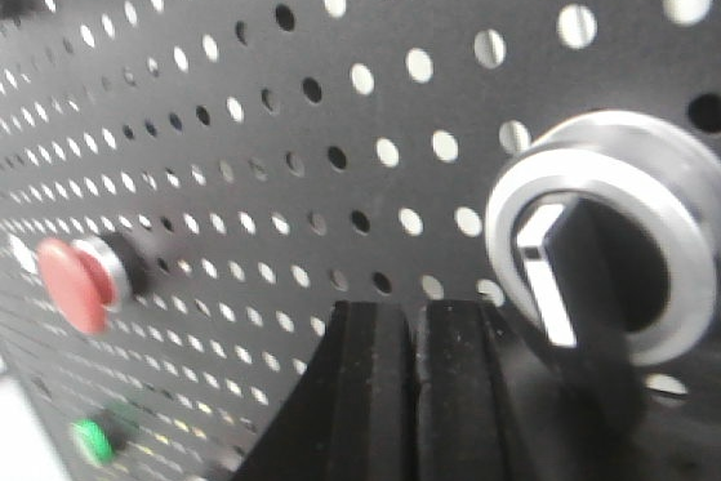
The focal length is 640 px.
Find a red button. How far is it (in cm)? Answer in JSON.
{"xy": [79, 284], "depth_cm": 22.3}
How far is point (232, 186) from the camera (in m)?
0.179
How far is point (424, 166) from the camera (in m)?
0.132
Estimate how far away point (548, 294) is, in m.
0.087
